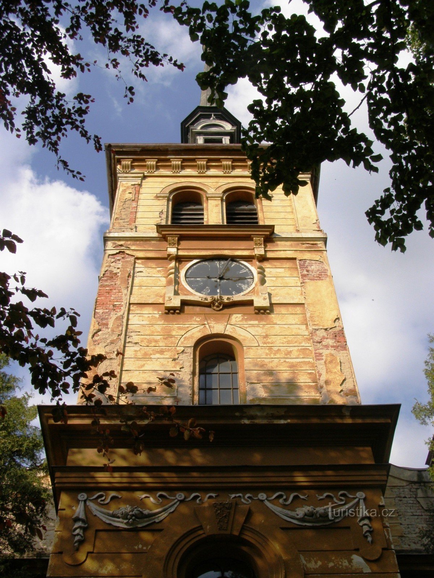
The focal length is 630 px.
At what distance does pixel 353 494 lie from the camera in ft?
30.0

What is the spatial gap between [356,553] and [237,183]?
11645 millimetres

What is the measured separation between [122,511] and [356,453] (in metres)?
3.65

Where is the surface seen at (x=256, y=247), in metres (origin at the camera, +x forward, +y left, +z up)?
(14.77, -0.93, 0.98)

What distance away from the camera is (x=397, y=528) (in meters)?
12.5

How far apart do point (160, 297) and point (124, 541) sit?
5.76 meters

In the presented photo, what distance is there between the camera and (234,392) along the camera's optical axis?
1156cm

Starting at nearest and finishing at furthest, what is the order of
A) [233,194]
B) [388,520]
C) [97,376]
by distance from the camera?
1. [97,376]
2. [388,520]
3. [233,194]

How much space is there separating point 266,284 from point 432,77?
6.02m

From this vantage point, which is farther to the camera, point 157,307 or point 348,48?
point 157,307

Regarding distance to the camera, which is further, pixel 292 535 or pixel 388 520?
pixel 388 520

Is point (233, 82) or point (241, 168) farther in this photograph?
point (241, 168)

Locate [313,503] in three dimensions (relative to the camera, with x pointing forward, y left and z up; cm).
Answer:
(904, -139, -308)

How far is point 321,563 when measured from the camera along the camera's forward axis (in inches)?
328

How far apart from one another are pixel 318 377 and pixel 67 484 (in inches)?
189

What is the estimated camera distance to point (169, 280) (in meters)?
13.7

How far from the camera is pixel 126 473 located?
9.24 m

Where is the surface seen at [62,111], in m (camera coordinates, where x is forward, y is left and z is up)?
(9.64, 2.36, 2.73)

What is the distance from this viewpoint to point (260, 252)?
14602 millimetres

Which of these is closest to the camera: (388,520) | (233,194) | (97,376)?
(97,376)

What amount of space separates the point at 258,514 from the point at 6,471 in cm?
678

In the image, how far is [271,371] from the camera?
455 inches

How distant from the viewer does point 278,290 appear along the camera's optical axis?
13.6m
